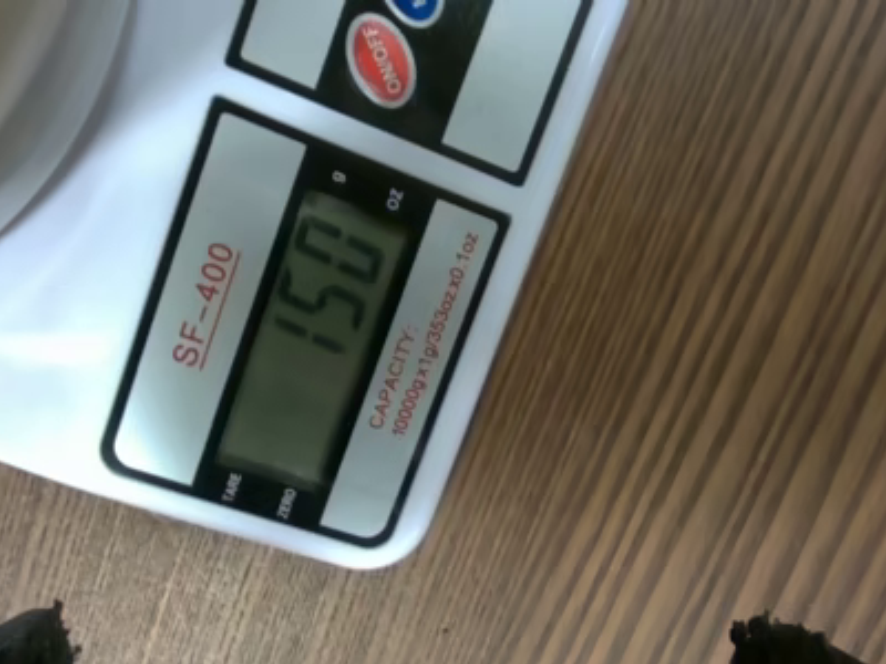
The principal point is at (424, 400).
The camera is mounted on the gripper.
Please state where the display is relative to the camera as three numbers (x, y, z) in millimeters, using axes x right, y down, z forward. -24, 2, 132
